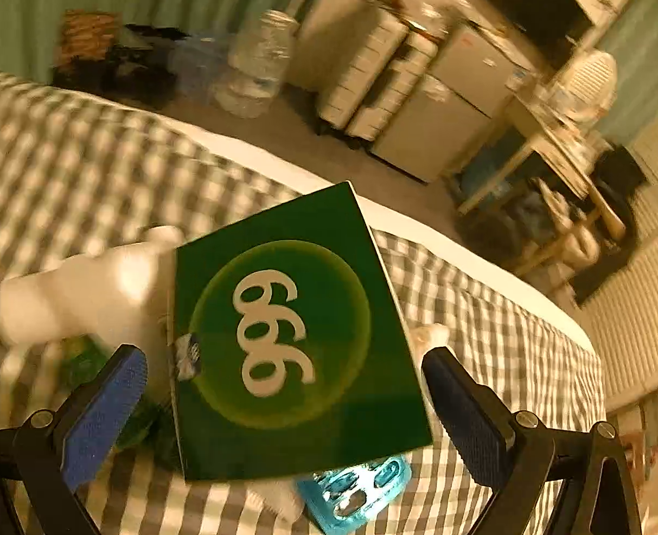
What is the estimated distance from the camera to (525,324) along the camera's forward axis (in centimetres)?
27.7

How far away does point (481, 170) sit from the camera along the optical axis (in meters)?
1.629

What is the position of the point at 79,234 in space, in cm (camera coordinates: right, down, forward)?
(-12.3, -1.6, 13.2)

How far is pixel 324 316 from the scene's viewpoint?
0.099 meters

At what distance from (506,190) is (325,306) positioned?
171.2cm

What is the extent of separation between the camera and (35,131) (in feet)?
0.414

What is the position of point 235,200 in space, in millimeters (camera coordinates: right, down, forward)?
(-52, -38, 180)

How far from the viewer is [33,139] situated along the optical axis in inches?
4.94

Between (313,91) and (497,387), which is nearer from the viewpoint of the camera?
(497,387)

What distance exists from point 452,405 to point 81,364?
0.471ft

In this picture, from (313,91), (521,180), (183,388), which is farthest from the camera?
(313,91)

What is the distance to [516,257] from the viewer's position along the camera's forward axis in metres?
1.394

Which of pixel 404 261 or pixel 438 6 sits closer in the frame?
pixel 404 261

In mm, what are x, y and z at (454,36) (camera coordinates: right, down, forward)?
(536, -897, 1028)

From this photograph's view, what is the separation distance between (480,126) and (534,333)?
4.529 ft

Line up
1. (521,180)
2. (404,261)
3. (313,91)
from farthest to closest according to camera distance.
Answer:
(313,91)
(521,180)
(404,261)

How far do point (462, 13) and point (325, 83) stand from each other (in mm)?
801

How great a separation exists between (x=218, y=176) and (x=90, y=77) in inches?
50.46

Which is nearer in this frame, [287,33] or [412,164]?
[287,33]

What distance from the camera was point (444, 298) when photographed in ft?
0.773

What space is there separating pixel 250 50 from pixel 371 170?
74.3cm

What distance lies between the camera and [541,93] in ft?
4.323

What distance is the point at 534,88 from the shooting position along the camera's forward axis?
1329 millimetres
